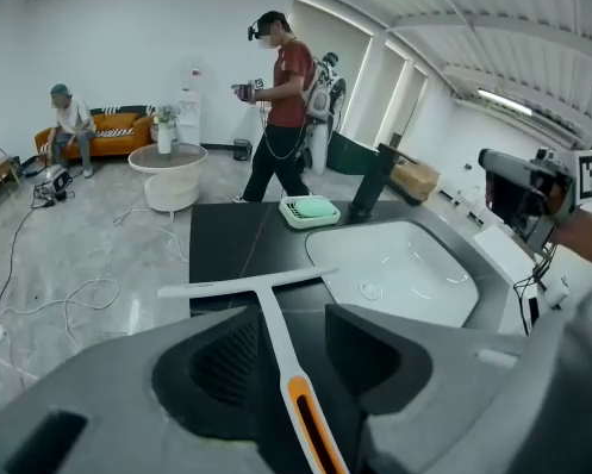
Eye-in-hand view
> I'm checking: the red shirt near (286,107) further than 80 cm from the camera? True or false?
True
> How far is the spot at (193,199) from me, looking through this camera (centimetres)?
136.4
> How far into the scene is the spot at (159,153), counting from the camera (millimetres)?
1128
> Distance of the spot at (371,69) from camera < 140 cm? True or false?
False
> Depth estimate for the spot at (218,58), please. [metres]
1.616
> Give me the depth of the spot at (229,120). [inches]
89.6
